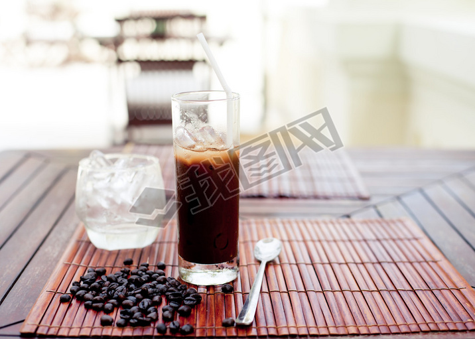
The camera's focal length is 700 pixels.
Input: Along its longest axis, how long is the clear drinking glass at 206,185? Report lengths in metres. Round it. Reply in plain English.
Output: Judging from the image, the clear drinking glass at 206,185 is about 0.15 metres long.
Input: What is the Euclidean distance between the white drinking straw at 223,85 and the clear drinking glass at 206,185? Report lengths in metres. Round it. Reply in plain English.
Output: The actual distance between the white drinking straw at 223,85 and the clear drinking glass at 206,185 is close to 0.08 metres.
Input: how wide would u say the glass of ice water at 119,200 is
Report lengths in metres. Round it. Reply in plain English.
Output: For the glass of ice water at 119,200, the width is 0.08 metres.
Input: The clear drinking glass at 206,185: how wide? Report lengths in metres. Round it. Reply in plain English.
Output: The clear drinking glass at 206,185 has a width of 0.05 metres.
